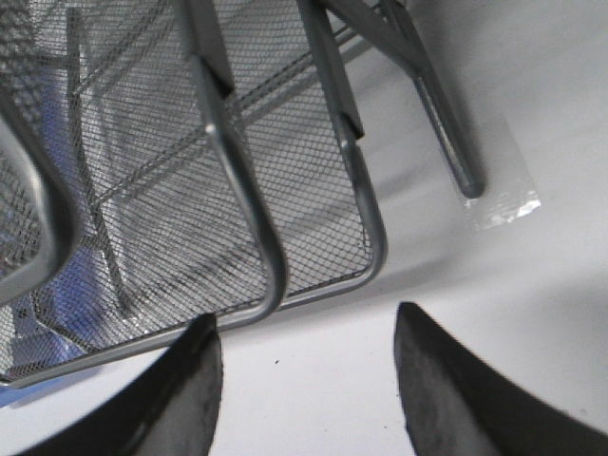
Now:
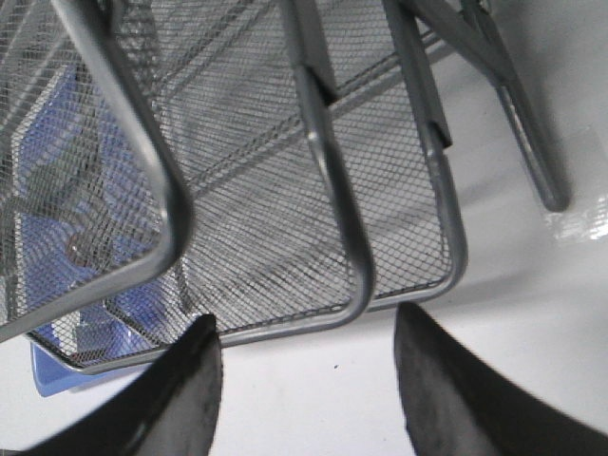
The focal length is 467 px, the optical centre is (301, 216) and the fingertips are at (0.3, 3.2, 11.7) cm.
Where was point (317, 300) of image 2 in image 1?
[237, 296]
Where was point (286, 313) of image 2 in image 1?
[208, 312]
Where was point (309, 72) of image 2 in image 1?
[203, 62]
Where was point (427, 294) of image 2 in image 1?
[351, 283]
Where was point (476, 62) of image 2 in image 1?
[392, 54]
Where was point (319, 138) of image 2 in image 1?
[217, 130]
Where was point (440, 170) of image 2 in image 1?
[354, 160]
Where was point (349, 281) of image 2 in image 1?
[264, 276]
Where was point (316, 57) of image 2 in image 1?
[210, 48]
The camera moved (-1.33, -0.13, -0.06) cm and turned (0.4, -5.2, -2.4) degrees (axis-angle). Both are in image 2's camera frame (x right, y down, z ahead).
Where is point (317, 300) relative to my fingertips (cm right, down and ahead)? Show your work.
In image 1: (237, 296)
Lens distortion: small
Corrected for the turn = (237, 296) rotated by (-0.4, 5.2, 2.4) degrees = (276, 297)
Shift in x = 276 - 317 = -41 px
Pixels from centre = 276 - 301 = -25 px
Depth = (focal length × move right - pixels from centre × move ahead) / shift = (467 × (-1.33) - (-25) × (-0.06)) / (-41) = (-621.11 - 1.5) / (-41) = -622.61 / (-41) = 15.2 cm
Right of the camera = (x - centre x) × depth / focal length = (317 - 301) × 15.2 / 467 = 0.5 cm
Down from the camera = (y - centre y) × depth / focal length = (300 - 216) × 15.2 / 467 = 2.7 cm
Offset = (right, down, depth) - fingertips = (0.5, 2.7, 15.2) - (0.3, 3.2, 11.7) = (0.2, -0.5, 3.5) cm
Would the fingertips close on that exact spot? no
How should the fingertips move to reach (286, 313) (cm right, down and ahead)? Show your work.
In image 1: (208, 312)
Lens distortion: small
Corrected for the turn = (208, 312) rotated by (-0.4, 5.2, 2.4) degrees = (247, 311)
Shift in x = 247 - 286 = -39 px
Pixels from centre = 247 - 301 = -54 px
Depth = (focal length × move right - pixels from centre × move ahead) / shift = (467 × (-1.33) - (-54) × (-0.06)) / (-39) = (-621.11 - 3.24) / (-39) = -624.35 / (-39) = 16.0 cm
Right of the camera = (x - centre x) × depth / focal length = (286 - 301) × 16.0 / 467 = -0.5 cm
Down from the camera = (y - centre y) × depth / focal length = (313 - 216) × 16.0 / 467 = 3.3 cm
Offset = (right, down, depth) - fingertips = (-0.5, 3.3, 16.0) - (0.3, 3.2, 11.7) = (-0.8, 0.1, 4.3) cm
Would the fingertips close on that exact spot? no
